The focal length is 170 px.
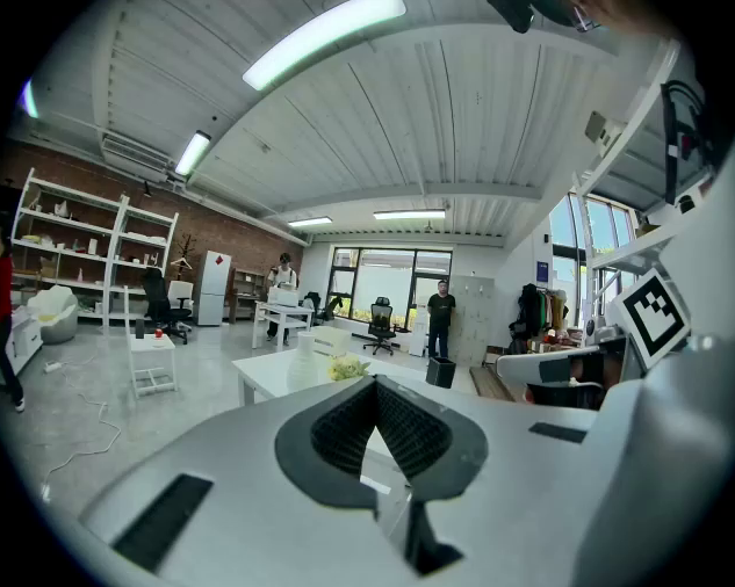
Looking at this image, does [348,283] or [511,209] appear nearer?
[511,209]

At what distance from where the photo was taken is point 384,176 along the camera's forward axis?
2242 mm

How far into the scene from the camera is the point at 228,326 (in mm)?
3083

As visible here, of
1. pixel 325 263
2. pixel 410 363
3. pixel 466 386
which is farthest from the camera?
pixel 325 263

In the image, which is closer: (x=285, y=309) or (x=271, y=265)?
(x=285, y=309)

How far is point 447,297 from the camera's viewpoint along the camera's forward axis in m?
2.979

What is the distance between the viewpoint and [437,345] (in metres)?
3.252

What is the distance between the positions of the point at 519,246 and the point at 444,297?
2.290 metres

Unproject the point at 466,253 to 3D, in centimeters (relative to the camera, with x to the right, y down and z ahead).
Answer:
(225.7, -91.8, 363.7)

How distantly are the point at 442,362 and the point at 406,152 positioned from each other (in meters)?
2.210

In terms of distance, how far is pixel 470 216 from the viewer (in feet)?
9.237

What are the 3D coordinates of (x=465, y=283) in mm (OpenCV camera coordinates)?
(1951, -196, 3230)

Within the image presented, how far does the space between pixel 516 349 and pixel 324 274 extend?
4.894 metres

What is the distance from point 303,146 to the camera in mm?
1749

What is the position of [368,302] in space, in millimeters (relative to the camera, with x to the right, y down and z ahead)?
(31, 235, 4692)

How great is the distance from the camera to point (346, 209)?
3.420 meters

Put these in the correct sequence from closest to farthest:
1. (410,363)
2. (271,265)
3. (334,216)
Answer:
(410,363)
(334,216)
(271,265)

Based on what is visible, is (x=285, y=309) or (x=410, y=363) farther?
(x=410, y=363)

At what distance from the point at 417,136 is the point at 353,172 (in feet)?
3.534

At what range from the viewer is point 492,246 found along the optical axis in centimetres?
336.8

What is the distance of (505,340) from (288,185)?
17.187 ft

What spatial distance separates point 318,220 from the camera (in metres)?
3.302

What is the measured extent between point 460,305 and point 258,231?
4.996 metres
